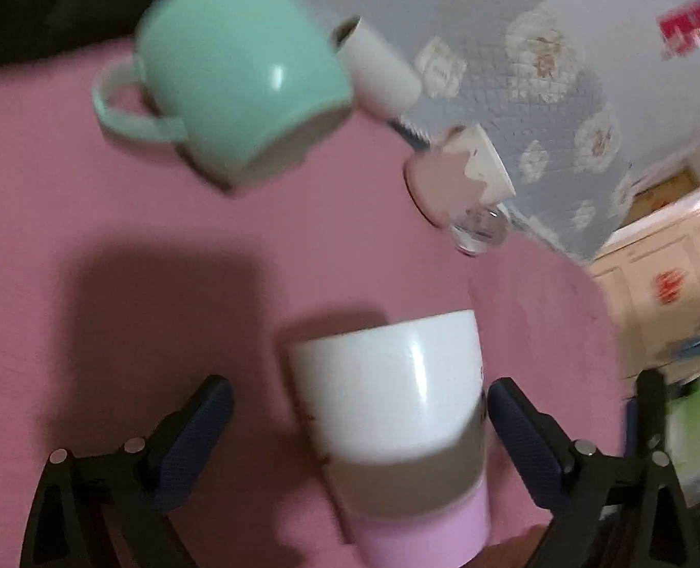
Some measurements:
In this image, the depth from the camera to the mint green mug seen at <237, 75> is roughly 9 centimetres.
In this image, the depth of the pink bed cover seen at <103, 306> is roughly 9 centimetres.
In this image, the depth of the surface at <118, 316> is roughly 9 centimetres.
